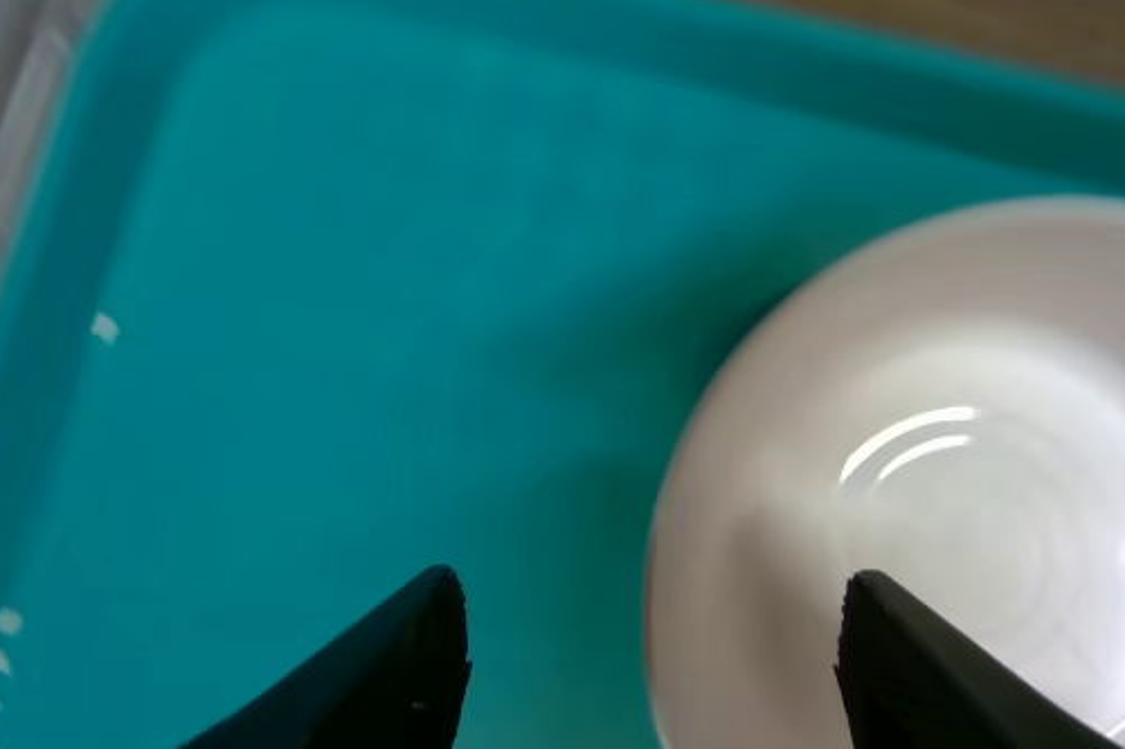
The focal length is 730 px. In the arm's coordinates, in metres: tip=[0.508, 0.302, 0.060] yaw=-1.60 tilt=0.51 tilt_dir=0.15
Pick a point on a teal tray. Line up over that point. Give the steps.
Teal tray: at (455, 176)
Going straight down, the gripper lands at: (679, 524)
Error right in the picture: about -0.052 m
Error up in the picture: about 0.078 m
Picture right, in the arm's axes = (cos(yaw), sin(yaw)) = (cos(-1.60), sin(-1.60)) = (-0.029, -1.000)
Picture up, in the arm's axes = (-sin(yaw), cos(yaw)) = (1.000, -0.029)
Move = error right * picture right + error up * picture up = -0.052 * (-0.029, -1.000) + 0.078 * (1.000, -0.029) = (0.080, 0.050) m
New position = tip + move = (0.508, 0.302) + (0.080, 0.050) = (0.588, 0.352) m
Length of the move = sqrt(0.080^2 + 0.050^2) = 0.094 m
Lined up already (within 0.02 m)? 0.094 >= 0.02, so no
